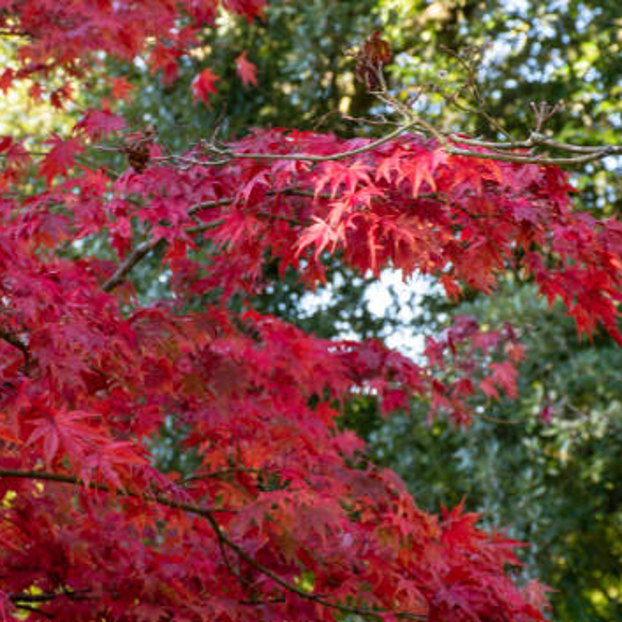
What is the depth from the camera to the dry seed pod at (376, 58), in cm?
221.5
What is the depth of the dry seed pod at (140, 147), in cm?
244.3
